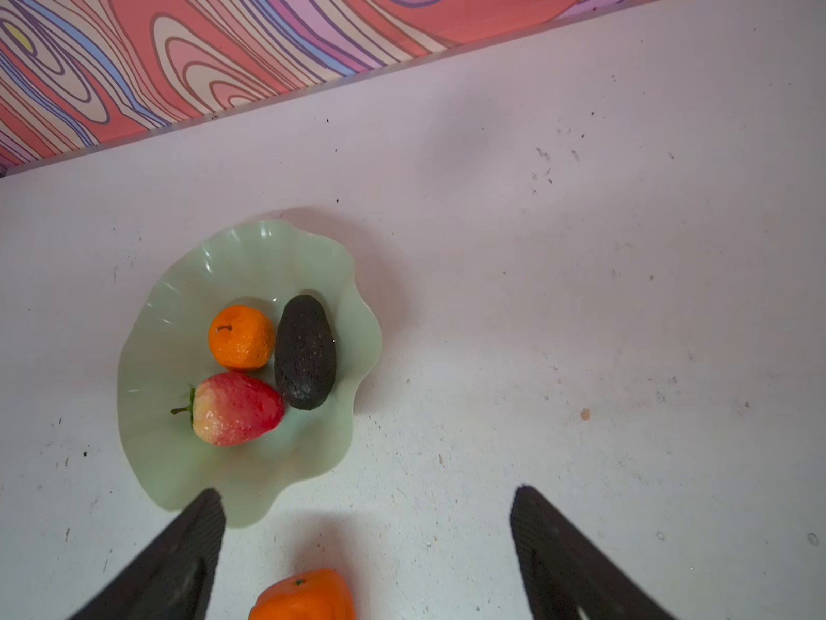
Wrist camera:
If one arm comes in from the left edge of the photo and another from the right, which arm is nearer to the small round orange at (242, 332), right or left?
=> left
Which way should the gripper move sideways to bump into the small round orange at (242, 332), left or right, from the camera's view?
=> left
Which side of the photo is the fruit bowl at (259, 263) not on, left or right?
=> right
